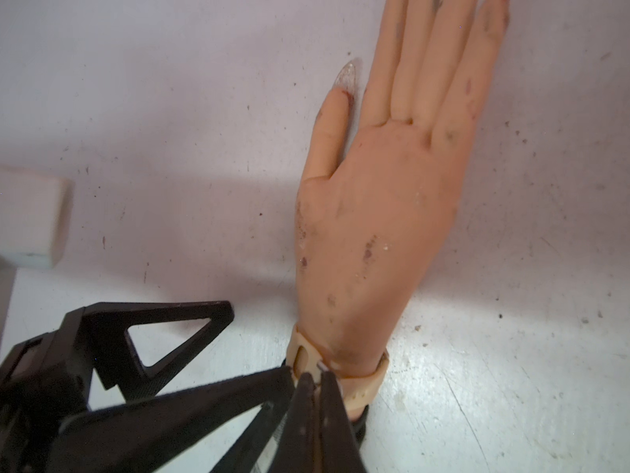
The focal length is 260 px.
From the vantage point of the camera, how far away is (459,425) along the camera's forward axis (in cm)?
14.4

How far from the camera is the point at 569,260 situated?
0.396 ft

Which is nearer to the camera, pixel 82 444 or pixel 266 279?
pixel 82 444

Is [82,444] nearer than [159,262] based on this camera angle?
Yes

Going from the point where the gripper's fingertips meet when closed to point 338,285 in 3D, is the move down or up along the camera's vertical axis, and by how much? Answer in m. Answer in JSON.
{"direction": "up", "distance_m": 0.029}

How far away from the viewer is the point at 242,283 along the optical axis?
190mm

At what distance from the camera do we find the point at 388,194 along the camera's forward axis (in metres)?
0.12

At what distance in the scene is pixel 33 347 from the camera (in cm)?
13.4

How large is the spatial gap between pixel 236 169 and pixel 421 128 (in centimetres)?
12.2

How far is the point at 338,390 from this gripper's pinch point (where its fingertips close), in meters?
0.01

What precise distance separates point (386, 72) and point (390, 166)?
0.158 feet

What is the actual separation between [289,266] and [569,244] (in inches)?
5.88

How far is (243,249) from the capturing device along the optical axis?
0.615 ft

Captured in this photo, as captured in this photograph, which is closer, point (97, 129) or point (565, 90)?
point (565, 90)

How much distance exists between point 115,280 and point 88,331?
0.09m

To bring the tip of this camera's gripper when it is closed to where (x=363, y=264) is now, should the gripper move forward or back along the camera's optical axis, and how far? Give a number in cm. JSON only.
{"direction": "forward", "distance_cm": 2.5}

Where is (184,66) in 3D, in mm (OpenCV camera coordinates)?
(-95, -115, 197)

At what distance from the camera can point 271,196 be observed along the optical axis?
0.579ft

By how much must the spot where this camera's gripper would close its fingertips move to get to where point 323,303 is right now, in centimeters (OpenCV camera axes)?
(-0.1, -2.0, 3.7)

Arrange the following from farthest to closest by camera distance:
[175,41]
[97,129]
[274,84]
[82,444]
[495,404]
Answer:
[97,129] > [175,41] > [274,84] > [495,404] > [82,444]

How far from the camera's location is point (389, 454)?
15.9 cm

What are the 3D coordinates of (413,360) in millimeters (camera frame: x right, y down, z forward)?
(57, 67, 151)

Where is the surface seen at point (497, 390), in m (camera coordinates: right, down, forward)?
(0.097, 0.076, 0.136)

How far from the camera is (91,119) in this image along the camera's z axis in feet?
0.78

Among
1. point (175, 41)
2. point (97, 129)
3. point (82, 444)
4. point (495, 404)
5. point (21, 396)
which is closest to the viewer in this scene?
point (82, 444)

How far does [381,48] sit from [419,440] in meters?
0.20
